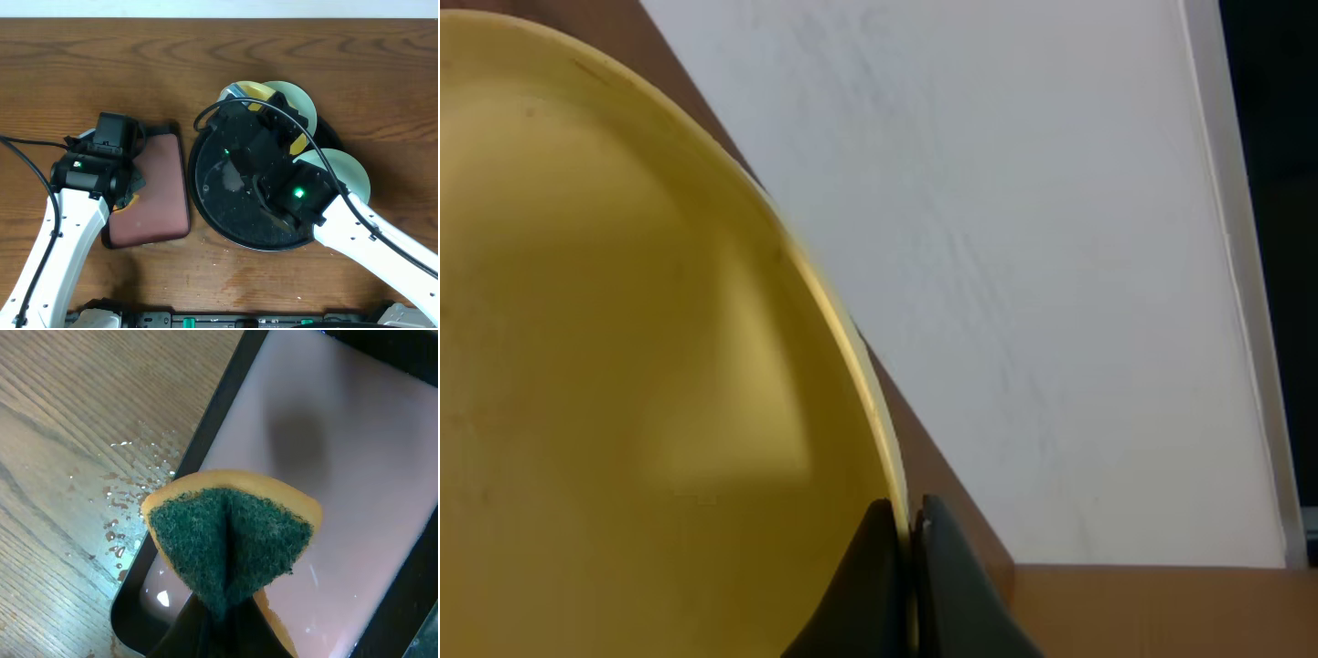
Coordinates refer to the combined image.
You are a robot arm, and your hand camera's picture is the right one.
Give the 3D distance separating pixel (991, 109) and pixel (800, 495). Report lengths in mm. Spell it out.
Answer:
three hundred ninety-one millimetres
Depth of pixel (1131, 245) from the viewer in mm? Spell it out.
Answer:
four hundred seventy-three millimetres
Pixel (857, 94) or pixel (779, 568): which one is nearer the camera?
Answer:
pixel (779, 568)
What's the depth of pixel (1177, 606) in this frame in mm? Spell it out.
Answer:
seven hundred two millimetres
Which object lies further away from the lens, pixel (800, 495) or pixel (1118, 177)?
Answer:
pixel (1118, 177)
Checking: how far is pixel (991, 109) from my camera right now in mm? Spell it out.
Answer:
four hundred thirty millimetres
